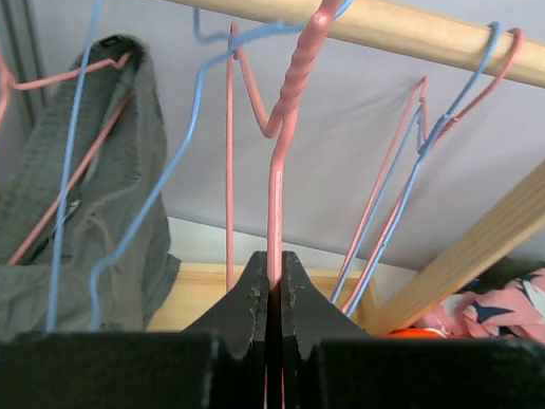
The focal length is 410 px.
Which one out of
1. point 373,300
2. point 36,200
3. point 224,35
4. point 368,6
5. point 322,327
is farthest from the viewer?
point 373,300

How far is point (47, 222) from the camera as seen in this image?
347mm

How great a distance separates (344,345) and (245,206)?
28.44 inches

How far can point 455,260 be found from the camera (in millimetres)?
507

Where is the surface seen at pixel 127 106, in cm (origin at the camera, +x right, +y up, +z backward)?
(-14.0, 9.5, -40.3)

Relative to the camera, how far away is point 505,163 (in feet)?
2.043

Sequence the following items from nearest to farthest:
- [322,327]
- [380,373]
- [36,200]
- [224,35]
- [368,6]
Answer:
[380,373], [322,327], [368,6], [36,200], [224,35]

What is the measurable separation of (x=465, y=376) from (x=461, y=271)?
520 mm

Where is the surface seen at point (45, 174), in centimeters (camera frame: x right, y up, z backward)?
(-20.0, 2.6, -36.6)

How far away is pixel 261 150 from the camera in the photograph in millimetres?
645

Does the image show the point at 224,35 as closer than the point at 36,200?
No

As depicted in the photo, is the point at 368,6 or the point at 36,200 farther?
the point at 36,200

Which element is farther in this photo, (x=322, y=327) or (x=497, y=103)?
(x=497, y=103)

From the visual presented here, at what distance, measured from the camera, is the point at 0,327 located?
240 mm

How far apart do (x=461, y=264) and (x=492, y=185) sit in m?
0.233

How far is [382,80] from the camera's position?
53.1 centimetres

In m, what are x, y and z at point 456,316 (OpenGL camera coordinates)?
(0.298, -0.181, -0.651)

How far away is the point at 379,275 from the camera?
83.4 cm

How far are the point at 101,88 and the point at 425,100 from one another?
1.291 feet

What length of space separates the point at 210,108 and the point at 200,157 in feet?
0.343

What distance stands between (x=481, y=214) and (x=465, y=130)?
0.207 m

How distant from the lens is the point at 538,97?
1.738 feet

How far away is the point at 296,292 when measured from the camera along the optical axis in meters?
0.101
